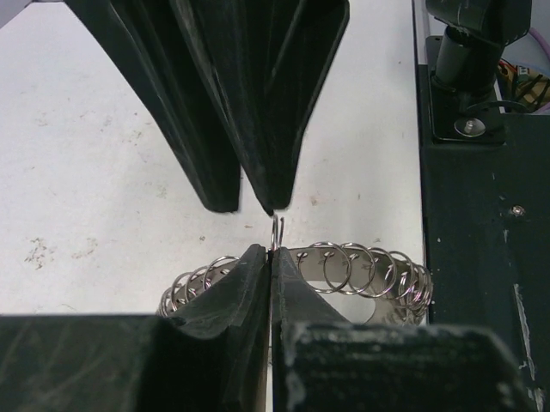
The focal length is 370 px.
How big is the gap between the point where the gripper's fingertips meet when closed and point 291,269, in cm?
3.7

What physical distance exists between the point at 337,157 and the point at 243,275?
295mm

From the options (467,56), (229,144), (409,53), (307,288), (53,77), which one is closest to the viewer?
(307,288)

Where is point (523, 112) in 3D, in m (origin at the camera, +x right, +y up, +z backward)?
(0.268, 0.101, -0.392)

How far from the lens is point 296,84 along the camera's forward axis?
129mm

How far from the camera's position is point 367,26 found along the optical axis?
53.6 centimetres

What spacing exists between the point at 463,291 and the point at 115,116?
1.420ft

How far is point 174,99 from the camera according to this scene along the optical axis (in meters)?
0.12

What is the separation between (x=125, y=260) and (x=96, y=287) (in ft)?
0.11

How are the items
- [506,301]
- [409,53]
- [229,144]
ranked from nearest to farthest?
[229,144], [506,301], [409,53]

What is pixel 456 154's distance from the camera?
1.202 feet

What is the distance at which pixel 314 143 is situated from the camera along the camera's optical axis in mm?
401

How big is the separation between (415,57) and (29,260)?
498 millimetres

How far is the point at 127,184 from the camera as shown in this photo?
0.40m

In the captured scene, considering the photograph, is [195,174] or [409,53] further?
[409,53]

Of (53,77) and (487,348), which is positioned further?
(53,77)

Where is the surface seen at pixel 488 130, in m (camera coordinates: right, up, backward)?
(0.218, 0.077, -0.373)

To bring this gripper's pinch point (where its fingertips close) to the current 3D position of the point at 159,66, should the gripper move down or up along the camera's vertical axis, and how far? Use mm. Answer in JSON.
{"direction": "up", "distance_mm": 61}

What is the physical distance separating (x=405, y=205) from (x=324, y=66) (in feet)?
0.77

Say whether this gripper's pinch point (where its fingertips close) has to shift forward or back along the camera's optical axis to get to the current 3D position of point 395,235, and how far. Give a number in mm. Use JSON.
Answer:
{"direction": "forward", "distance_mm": 170}

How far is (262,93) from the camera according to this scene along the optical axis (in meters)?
0.11

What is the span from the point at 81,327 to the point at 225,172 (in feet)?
0.32

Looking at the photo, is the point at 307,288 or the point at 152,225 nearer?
the point at 307,288

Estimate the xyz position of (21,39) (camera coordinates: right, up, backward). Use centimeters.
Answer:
(-42.9, 28.2, -63.4)

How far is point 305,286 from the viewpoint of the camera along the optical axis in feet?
0.32

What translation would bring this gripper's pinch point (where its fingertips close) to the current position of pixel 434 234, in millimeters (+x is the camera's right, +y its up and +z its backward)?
(139, -6, -166)

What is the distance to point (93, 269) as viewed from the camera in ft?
1.10
